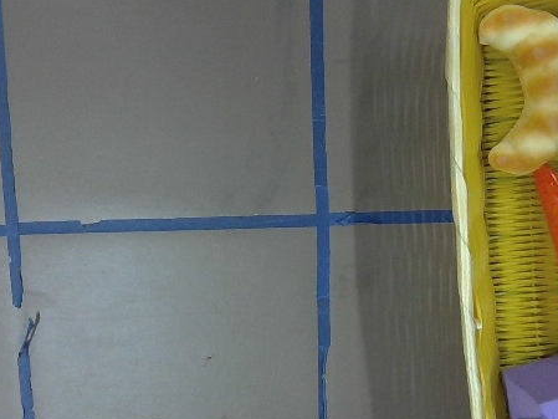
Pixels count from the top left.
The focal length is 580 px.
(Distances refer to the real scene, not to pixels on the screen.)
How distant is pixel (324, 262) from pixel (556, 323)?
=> 182 millimeters
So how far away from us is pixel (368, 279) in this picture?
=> 446 millimeters
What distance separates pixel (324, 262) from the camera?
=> 446 millimeters
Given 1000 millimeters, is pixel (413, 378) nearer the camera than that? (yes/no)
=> yes
